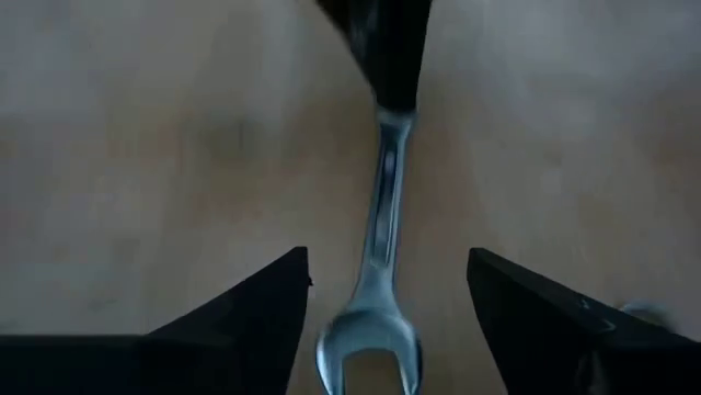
<question>quick one: wrist camera frame, up or down for the fingers to point at the silver wrench</question>
<answer>down</answer>
<question>Which way is the silver wrench from the fingertips, left or right, and how far?</question>
<answer>5 millimeters to the left</answer>
